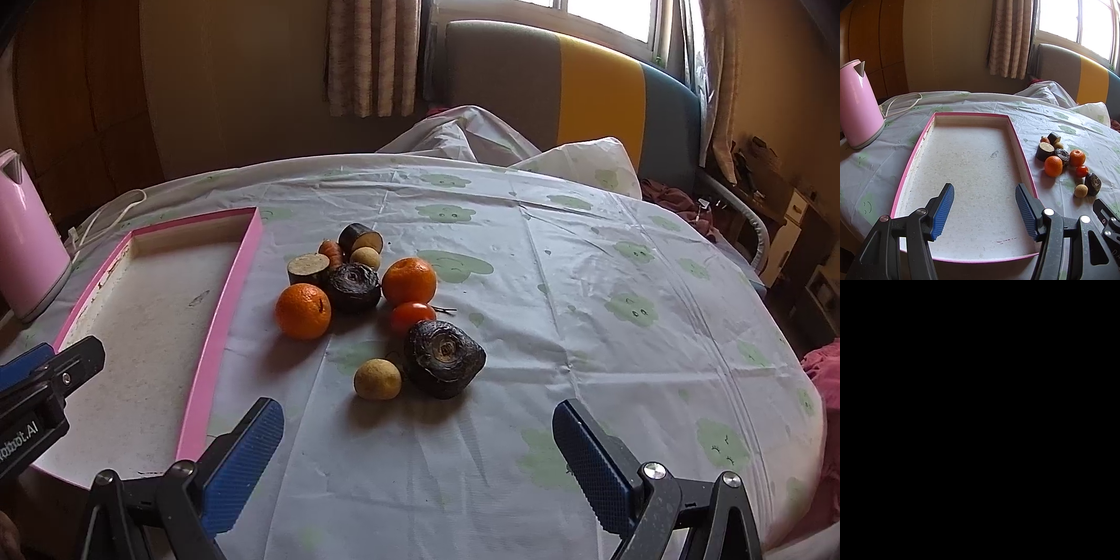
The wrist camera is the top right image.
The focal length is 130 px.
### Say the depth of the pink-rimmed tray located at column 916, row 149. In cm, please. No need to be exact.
22 cm

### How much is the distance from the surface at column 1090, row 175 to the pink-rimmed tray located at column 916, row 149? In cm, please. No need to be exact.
33 cm

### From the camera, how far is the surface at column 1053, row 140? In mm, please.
272 mm

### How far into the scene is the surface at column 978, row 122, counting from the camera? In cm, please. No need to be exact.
33 cm

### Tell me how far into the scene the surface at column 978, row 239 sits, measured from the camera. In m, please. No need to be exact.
0.13 m

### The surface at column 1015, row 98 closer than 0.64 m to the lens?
yep

